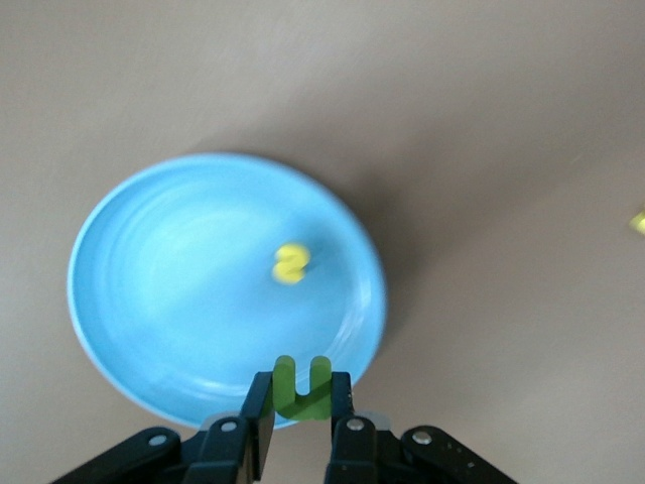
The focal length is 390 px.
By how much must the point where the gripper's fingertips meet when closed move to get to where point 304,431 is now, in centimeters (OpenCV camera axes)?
(-0.7, 8.7, 15.1)

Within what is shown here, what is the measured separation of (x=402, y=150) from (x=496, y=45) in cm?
7.8

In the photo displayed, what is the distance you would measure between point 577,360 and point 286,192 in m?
0.256

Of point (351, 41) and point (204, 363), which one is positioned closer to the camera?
point (351, 41)

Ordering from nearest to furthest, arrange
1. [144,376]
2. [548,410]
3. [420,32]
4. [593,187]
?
1. [420,32]
2. [593,187]
3. [144,376]
4. [548,410]

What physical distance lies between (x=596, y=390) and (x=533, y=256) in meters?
0.135

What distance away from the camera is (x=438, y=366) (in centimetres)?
29.6

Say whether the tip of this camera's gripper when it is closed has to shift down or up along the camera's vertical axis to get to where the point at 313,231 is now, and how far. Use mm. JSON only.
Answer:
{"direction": "up", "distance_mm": 72}

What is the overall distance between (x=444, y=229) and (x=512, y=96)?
0.089m

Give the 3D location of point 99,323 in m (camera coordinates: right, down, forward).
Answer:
(-0.150, 0.051, 0.258)

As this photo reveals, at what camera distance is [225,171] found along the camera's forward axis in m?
0.226

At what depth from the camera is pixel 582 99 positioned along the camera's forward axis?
233mm

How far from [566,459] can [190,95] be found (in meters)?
0.406

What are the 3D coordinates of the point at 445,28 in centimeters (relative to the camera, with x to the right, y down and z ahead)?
(6.8, -12.3, 21.8)

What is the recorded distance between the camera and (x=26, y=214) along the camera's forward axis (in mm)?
249

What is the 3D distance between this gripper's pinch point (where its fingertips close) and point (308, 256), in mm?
106

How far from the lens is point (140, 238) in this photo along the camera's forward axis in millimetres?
248

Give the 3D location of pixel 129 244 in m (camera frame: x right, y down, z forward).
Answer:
(-0.125, -0.001, 0.248)

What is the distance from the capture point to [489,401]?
1.012 ft

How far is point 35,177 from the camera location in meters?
0.242

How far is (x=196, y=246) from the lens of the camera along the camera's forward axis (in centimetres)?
25.3

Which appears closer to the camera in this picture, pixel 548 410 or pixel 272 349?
pixel 272 349

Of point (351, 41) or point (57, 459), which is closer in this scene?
point (351, 41)

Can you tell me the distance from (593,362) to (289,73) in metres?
0.304

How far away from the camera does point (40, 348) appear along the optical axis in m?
0.284

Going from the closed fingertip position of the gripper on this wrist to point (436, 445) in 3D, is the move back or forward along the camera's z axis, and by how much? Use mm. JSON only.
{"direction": "back", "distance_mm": 59}

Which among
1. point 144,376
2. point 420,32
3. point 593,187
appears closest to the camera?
point 420,32
